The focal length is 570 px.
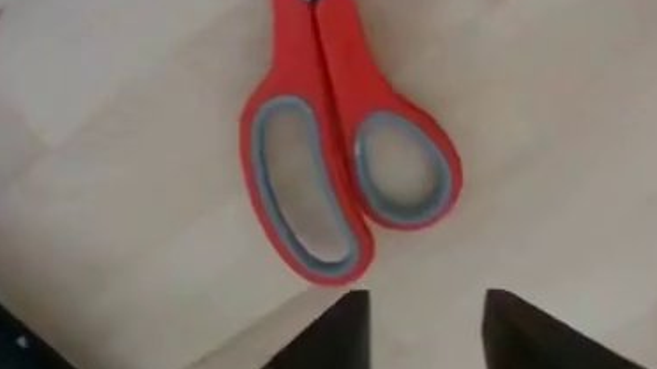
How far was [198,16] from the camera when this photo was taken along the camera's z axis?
18.4 cm

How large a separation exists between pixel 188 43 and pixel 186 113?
0.023m

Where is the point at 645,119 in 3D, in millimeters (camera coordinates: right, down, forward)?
(113, -23, 197)

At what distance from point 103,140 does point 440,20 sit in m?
0.118

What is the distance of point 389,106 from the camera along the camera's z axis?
0.187m

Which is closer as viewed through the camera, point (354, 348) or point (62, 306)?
point (354, 348)

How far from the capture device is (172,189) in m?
0.204

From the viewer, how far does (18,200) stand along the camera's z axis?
0.670 feet

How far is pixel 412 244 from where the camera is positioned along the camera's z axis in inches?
8.39

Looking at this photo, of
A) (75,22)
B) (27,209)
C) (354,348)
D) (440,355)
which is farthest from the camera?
(440,355)

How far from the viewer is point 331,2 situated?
6.93 inches

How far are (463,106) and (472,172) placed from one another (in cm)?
2.4

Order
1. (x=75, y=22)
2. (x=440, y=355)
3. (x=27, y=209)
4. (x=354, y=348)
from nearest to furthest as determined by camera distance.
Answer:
(x=354, y=348), (x=75, y=22), (x=27, y=209), (x=440, y=355)

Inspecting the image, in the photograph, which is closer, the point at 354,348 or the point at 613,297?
the point at 354,348

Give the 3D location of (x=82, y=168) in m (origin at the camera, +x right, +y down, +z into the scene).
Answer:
(-0.083, -0.005, 0.201)

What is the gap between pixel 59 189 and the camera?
0.667 feet

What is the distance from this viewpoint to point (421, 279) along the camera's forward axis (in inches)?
8.61

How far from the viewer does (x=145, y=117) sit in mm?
195

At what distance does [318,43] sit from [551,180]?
98mm

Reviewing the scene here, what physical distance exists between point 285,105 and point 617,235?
13.6 cm

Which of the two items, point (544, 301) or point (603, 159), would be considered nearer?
point (603, 159)

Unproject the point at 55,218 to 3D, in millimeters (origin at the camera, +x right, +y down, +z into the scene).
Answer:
(-95, 12, 207)

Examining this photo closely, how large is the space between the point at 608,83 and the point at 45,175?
0.195 metres
